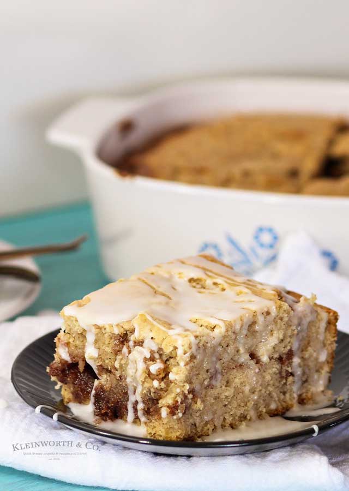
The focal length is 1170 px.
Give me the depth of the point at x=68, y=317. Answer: 39.0 centimetres, roughly.
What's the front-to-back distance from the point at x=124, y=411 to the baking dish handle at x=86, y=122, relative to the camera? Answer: Roughly 25.7 centimetres farther from the camera.
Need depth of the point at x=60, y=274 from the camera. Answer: It's 61.7 centimetres away.
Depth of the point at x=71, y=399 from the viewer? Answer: About 39.8 centimetres from the camera.
